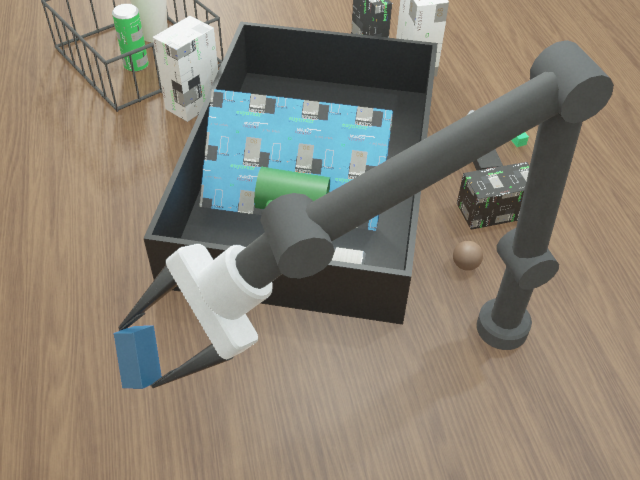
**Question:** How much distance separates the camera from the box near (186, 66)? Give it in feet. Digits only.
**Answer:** 4.5

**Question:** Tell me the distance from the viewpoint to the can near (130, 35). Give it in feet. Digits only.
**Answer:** 4.9

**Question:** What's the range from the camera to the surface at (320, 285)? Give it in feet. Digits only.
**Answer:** 3.6

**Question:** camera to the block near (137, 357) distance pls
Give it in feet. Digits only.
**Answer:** 2.8

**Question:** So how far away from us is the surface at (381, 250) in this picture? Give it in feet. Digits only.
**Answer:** 4.0

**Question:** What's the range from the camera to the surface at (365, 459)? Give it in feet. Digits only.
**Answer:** 3.2

